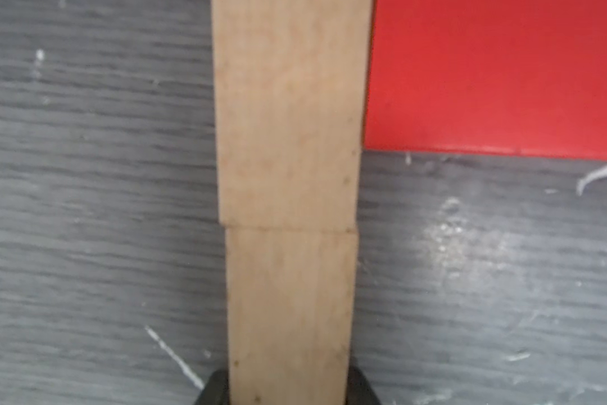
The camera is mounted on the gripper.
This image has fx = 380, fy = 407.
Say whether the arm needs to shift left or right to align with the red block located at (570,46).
I'm going with right.

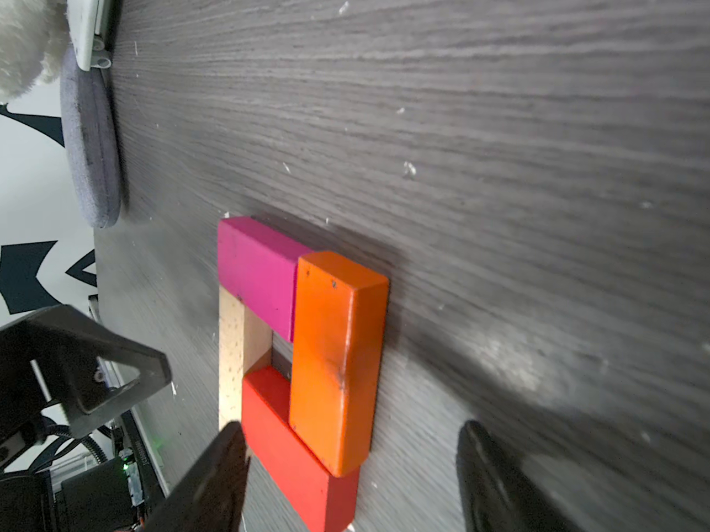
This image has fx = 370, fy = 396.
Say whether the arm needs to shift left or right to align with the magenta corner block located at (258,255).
I'm going with left.

